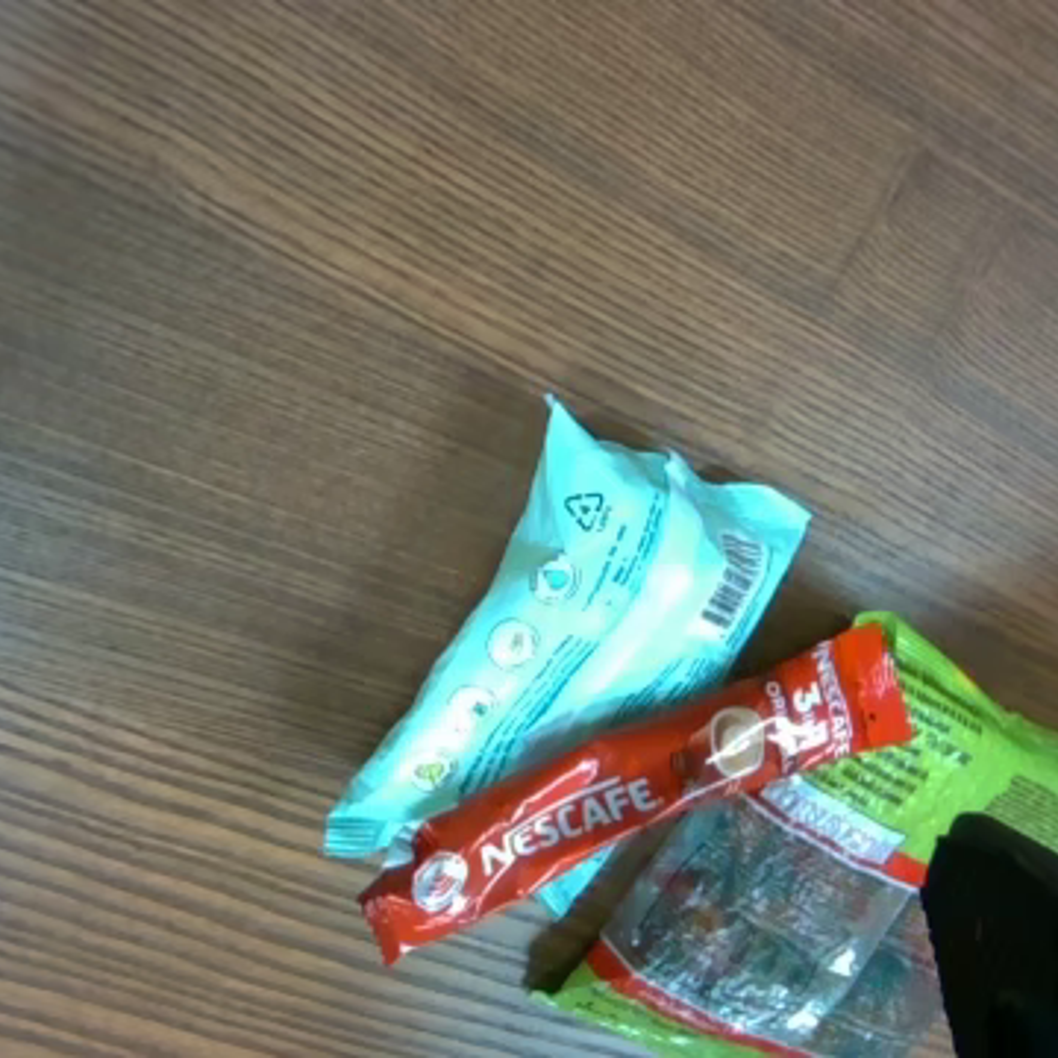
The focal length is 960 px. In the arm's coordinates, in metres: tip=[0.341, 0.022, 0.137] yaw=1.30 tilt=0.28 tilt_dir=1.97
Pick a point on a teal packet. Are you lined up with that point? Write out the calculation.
Teal packet: at (650, 553)
Going straight down, the gripper lands at: (322, 498)
Offset right in the image ≈ 0.074 m
Offset up in the image ≈ -0.009 m
Image right, in the arm's axes = (cos(yaw), sin(yaw)) = (cos(1.30), sin(1.30)) = (0.267, 0.964)
Image up, in the arm's axes = (-sin(yaw), cos(yaw)) = (-0.964, 0.267)
Move = offset right * image right + offset up * image up = 0.074 * (0.267, 0.964) + (-0.009) * (-0.964, 0.267) = (0.028, 0.069) m
Target = tip + move = (0.341, 0.022) + (0.028, 0.069) = (0.369, 0.091) m
Length of the move = sqrt(0.028^2 + 0.069^2) = 0.074 m
Lined up (within 0.02 m)? 0.074 >= 0.02, so no
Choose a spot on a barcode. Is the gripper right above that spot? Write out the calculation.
Barcode: at (742, 548)
Going straight down, the gripper lands at: (322, 498)
Offset right in the image ≈ 0.103 m
Offset up in the image ≈ -0.012 m
Image right, in the arm's axes = (cos(yaw), sin(yaw)) = (cos(1.30), sin(1.30)) = (0.267, 0.964)
Image up, in the arm's axes = (-sin(yaw), cos(yaw)) = (-0.964, 0.267)
Move = offset right * image right + offset up * image up = 0.103 * (0.267, 0.964) + (-0.012) * (-0.964, 0.267) = (0.039, 0.096) m
Target = tip + move = (0.341, 0.022) + (0.039, 0.096) = (0.380, 0.118) m
Length of the move = sqrt(0.039^2 + 0.096^2) = 0.104 m
Lined up (within 0.02 m)? 0.104 >= 0.02, so no
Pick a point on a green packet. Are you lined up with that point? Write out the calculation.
Green packet: at (762, 953)
Going straight down, the gripper lands at: (322, 498)
Offset right in the image ≈ 0.127 m
Offset up in the image ≈ -0.143 m
Image right, in the arm's axes = (cos(yaw), sin(yaw)) = (cos(1.30), sin(1.30)) = (0.267, 0.964)
Image up, in the arm's axes = (-sin(yaw), cos(yaw)) = (-0.964, 0.267)
Move = offset right * image right + offset up * image up = 0.127 * (0.267, 0.964) + (-0.143) * (-0.964, 0.267) = (0.172, 0.084) m
Target = tip + move = (0.341, 0.022) + (0.172, 0.084) = (0.513, 0.106) m
Length of the move = sqrt(0.172^2 + 0.084^2) = 0.191 m
Lined up (within 0.02 m)? 0.191 >= 0.02, so no
